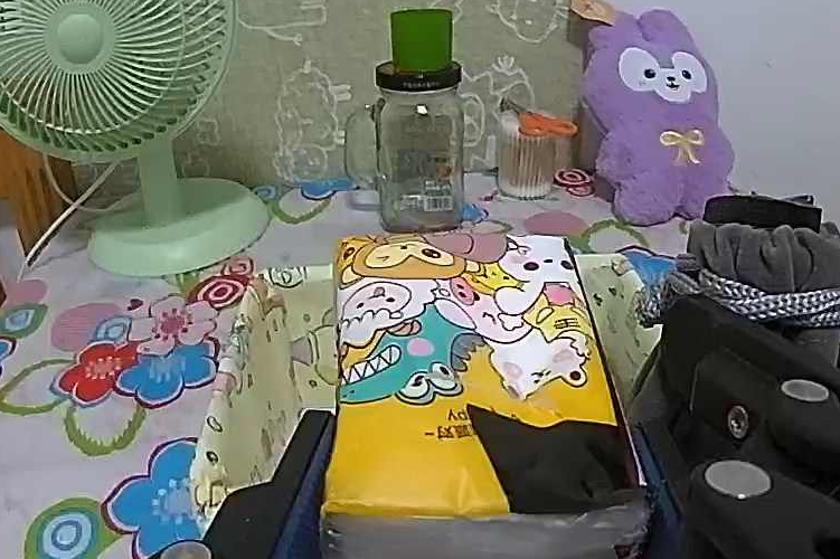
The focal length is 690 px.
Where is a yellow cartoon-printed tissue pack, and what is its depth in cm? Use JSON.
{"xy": [481, 455], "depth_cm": 9.4}
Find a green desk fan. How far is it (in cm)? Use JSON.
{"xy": [95, 11], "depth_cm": 38.6}
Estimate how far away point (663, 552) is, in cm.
8.3
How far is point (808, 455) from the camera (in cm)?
7.4
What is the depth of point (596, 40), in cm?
64.9
